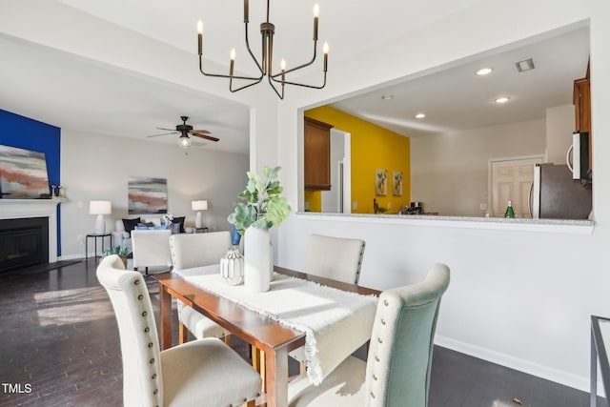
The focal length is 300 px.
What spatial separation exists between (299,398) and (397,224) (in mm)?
1835

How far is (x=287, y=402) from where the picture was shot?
3.47 ft

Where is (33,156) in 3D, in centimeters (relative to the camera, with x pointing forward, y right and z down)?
(540, -488, -84)

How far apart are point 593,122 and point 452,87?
2042 mm

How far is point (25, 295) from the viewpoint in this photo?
3.66m

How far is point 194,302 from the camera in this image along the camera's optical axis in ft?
4.66

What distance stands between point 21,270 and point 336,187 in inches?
228

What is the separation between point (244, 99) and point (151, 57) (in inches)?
38.2

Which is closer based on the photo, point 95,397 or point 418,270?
point 95,397

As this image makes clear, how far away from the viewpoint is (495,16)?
2.12 metres

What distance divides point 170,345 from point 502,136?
6.05m

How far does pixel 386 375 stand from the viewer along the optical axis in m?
0.85

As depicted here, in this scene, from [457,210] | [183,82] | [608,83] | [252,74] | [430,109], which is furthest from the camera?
[457,210]

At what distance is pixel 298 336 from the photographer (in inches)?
42.0

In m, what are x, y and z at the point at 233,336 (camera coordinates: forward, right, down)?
(2.60, -0.62, 1.16)

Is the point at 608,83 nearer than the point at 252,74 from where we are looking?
Yes

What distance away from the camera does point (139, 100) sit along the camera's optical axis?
171 inches

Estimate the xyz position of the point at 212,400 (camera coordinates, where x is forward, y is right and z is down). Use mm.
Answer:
(1141, -353, 749)

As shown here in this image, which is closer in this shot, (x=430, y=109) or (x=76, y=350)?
(x=76, y=350)

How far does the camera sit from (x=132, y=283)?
3.29 feet

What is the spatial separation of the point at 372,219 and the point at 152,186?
6165 mm

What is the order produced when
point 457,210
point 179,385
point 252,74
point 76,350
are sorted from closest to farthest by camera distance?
1. point 179,385
2. point 76,350
3. point 252,74
4. point 457,210

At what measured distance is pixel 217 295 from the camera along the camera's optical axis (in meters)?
1.50
